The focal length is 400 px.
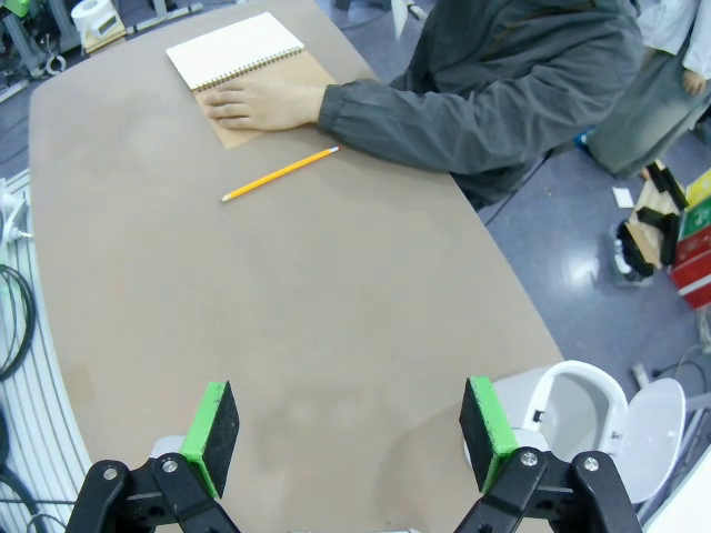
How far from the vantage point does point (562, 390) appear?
402mm

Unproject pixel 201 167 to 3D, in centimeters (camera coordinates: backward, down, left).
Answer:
(-52.0, -15.4, 21.5)

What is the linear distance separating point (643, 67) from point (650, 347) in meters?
1.287

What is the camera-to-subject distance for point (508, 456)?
0.094 meters

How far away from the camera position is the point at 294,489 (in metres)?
0.399

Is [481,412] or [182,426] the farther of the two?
[182,426]

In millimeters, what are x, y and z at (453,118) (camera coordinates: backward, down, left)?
(-479, -204, -125)

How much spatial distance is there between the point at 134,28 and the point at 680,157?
3660 millimetres

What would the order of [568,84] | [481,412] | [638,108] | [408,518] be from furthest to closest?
[638,108], [568,84], [408,518], [481,412]

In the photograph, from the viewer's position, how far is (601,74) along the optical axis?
17.06 inches

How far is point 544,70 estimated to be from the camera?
17.46 inches

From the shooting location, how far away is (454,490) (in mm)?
418

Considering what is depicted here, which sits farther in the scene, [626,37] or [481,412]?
[626,37]

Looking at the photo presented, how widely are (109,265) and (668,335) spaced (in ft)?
7.297

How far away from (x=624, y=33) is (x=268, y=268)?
0.596 metres

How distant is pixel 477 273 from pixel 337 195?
0.212 metres

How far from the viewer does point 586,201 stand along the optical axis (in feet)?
5.756

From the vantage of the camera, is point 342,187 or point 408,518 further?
point 342,187

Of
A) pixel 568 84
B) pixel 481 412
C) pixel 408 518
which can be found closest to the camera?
pixel 481 412

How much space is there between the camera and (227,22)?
637 mm

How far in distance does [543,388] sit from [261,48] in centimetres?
66.1

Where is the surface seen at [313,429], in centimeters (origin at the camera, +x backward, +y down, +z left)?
(-42.5, 16.8, 4.7)

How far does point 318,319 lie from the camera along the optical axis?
0.469 metres
